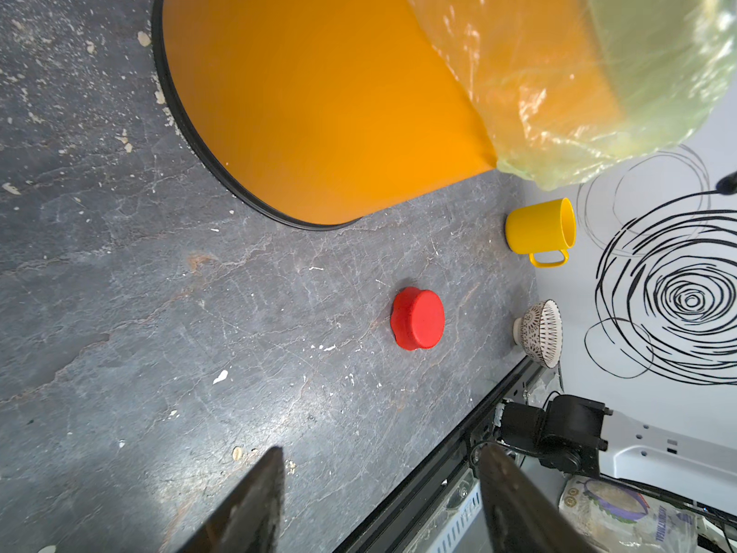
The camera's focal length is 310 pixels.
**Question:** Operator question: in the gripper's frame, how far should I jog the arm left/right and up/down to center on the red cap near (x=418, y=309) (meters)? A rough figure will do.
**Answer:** 0.04 m right, then 0.10 m down

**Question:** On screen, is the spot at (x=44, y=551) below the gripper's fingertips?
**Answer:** yes

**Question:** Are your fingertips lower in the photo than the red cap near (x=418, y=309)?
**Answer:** yes

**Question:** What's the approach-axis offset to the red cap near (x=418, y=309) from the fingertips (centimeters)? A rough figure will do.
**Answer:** 24 cm

